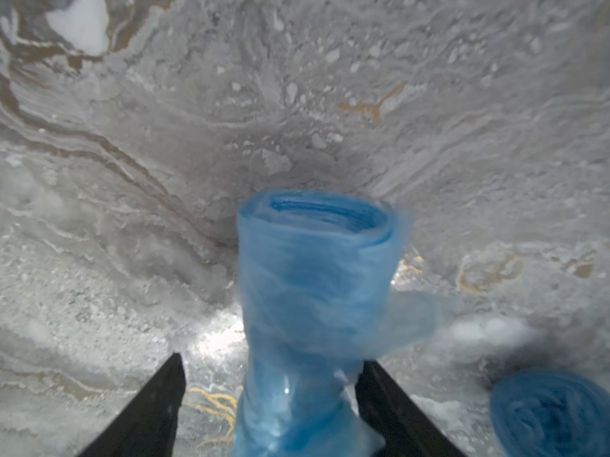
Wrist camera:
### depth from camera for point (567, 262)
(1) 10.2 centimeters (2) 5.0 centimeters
1

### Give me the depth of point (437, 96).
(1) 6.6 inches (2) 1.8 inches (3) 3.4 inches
3

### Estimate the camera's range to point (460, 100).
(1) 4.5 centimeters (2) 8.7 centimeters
2

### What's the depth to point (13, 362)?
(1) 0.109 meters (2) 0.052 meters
1

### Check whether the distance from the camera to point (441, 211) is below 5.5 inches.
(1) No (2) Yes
2

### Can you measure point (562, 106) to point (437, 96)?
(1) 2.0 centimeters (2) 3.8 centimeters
2

